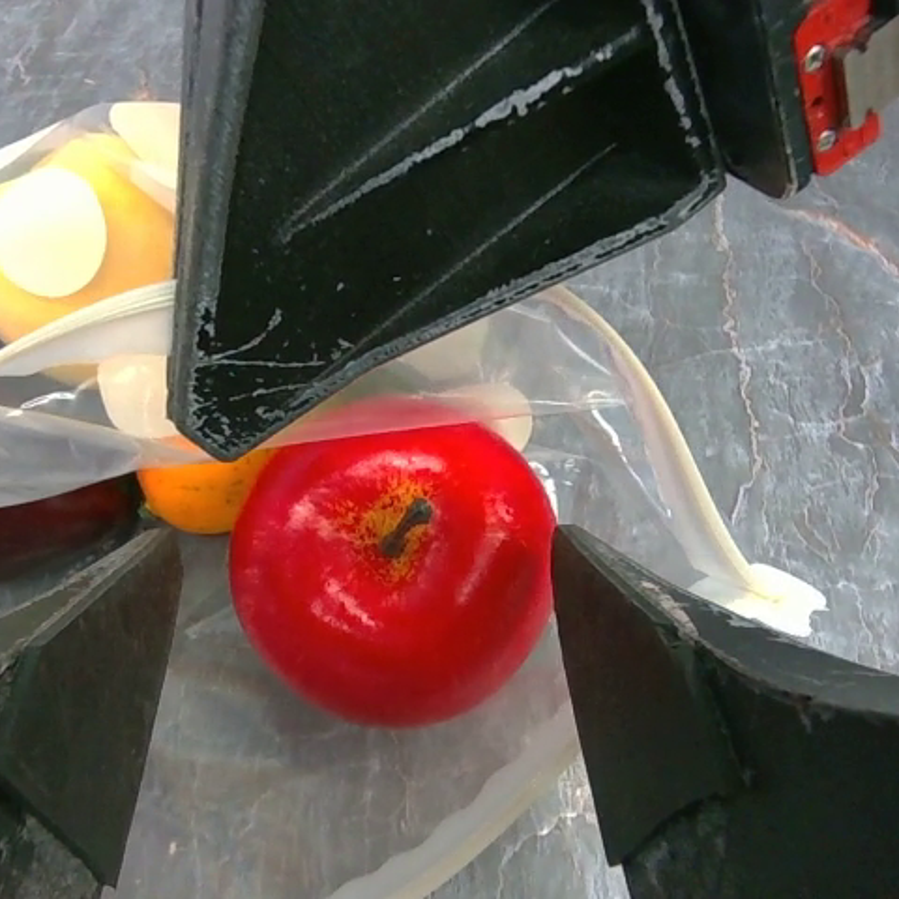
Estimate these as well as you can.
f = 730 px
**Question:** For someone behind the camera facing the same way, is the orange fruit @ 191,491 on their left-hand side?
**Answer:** yes

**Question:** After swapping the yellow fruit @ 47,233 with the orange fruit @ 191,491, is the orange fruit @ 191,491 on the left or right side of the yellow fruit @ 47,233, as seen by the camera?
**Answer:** left

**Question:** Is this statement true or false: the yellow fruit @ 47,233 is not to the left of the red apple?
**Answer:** false

